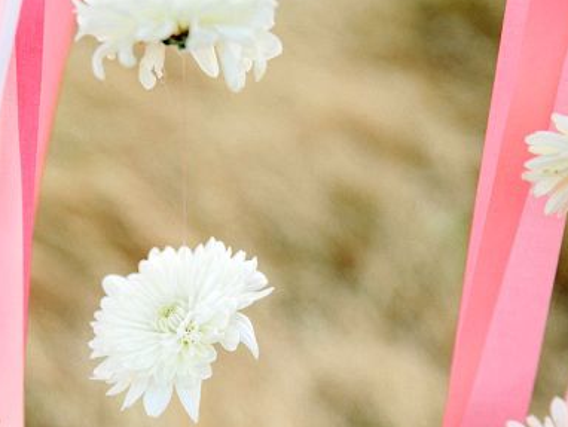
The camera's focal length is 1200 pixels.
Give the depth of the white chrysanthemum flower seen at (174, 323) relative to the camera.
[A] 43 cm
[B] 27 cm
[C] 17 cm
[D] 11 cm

A

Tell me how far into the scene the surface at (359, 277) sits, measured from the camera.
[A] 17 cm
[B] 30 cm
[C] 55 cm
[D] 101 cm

C

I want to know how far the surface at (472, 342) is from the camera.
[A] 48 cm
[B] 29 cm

A

